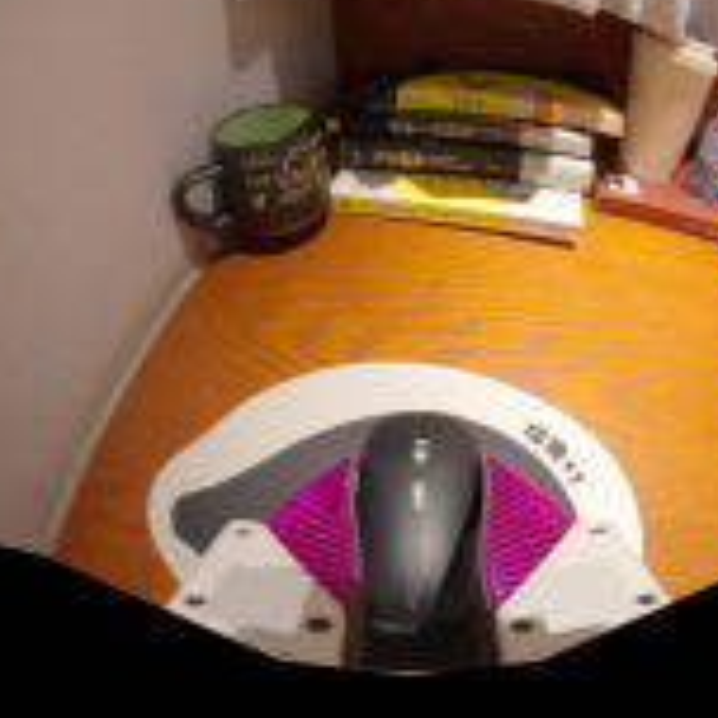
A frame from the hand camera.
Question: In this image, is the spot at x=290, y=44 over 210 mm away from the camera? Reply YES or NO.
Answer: YES

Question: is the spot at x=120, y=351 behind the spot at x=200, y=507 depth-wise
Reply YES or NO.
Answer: YES

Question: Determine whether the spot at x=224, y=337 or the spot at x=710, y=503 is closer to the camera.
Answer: the spot at x=710, y=503

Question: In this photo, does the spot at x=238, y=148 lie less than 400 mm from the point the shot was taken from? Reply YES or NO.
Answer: YES

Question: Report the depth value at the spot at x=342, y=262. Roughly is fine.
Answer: 309 mm

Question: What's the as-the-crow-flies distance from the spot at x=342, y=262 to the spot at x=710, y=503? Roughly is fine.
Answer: 308 mm

